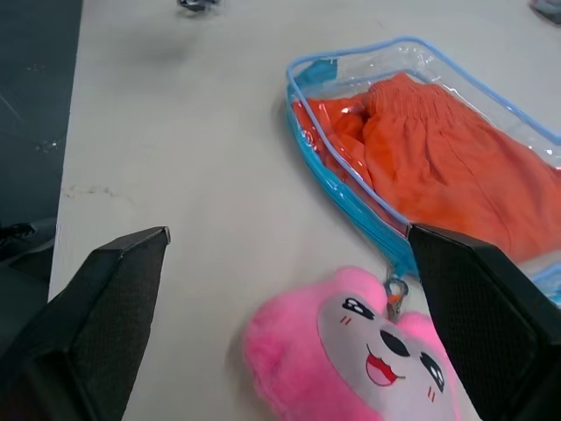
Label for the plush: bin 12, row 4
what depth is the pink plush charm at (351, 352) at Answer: 13.4 centimetres
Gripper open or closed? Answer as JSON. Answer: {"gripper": "open"}
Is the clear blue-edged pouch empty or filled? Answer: Filled with orange-red fabric
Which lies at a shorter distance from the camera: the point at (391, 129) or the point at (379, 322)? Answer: the point at (379, 322)
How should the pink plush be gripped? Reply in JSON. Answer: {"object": "pink plush", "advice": "Squeeze its soft body gently and keep the metal clasp from snagging."}
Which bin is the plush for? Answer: The plush goes in bin 12.
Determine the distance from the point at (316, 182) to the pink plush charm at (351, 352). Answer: 15.0 centimetres
